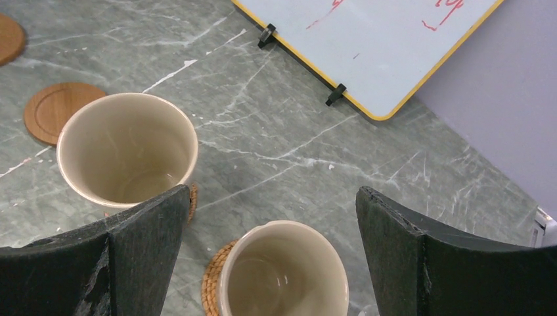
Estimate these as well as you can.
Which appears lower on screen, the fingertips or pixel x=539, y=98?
the fingertips

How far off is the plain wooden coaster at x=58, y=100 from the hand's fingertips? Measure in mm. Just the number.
337

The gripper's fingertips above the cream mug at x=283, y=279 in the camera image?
yes

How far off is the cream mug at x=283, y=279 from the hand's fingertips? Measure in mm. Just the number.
203

